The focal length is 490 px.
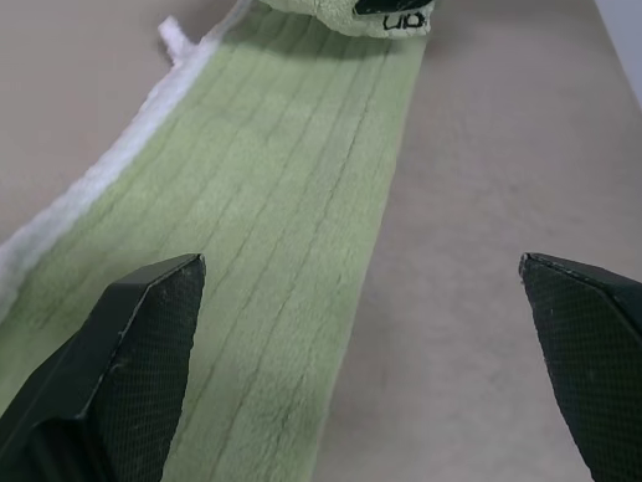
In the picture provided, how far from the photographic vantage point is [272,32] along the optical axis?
25.4 cm

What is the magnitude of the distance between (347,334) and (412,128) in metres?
0.125

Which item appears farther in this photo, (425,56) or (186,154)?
(425,56)

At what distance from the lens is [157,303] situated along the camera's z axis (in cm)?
7.6

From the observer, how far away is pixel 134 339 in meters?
0.067

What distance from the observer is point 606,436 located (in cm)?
7.4

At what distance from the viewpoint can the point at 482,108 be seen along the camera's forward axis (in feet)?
0.893

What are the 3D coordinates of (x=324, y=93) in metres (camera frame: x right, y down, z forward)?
(0.002, -0.072, 0.237)

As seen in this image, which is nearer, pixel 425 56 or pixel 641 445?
pixel 641 445

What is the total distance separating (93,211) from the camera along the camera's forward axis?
0.547 feet

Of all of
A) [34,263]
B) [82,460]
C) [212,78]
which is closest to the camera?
[82,460]

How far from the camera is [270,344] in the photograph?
0.512ft

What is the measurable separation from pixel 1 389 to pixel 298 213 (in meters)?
0.109

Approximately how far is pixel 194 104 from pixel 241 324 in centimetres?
10.6

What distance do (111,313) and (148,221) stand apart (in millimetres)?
108

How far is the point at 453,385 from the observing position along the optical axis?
174 millimetres

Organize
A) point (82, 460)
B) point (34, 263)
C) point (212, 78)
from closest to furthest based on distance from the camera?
point (82, 460) → point (34, 263) → point (212, 78)

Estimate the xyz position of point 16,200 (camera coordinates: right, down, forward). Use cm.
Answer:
(-11.0, -1.5, 17.5)

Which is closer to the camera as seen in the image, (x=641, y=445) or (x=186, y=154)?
(x=641, y=445)

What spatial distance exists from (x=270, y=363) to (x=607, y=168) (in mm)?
217

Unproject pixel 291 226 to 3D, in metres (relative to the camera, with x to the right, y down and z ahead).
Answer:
(-0.011, -0.005, 0.184)

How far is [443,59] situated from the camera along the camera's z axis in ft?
0.938

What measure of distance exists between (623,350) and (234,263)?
12.4 cm
